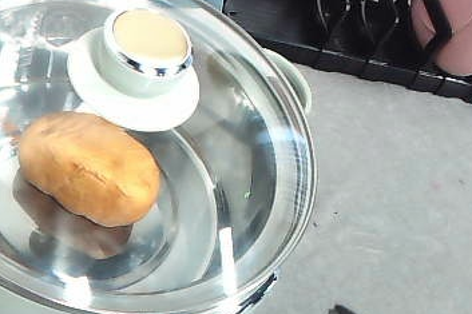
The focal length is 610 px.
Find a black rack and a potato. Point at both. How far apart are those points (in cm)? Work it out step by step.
Black rack: at (325, 27), depth ≈ 64.2 cm
Potato: at (82, 159), depth ≈ 36.3 cm
Offset in the image plane ≈ 26.4 cm
Depth offset = 64.2 - 36.3 = 27.9 cm
Distance = √(offset in the image plane² + depth offset²) = √(26.4² + 27.9²) = 38.4 cm
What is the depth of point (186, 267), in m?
0.417
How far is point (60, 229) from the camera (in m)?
0.410
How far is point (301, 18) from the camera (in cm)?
67.7
